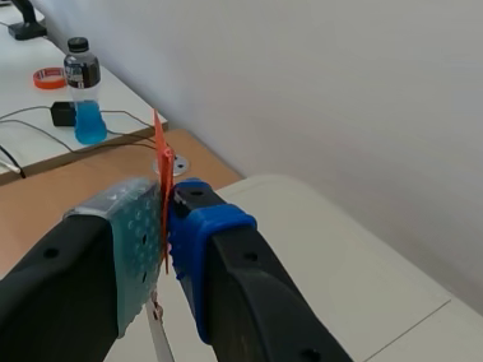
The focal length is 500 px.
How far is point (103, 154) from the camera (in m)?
1.064
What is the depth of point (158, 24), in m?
1.081
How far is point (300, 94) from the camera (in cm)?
79.1
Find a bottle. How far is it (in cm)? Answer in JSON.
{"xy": [83, 74], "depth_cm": 97.4}
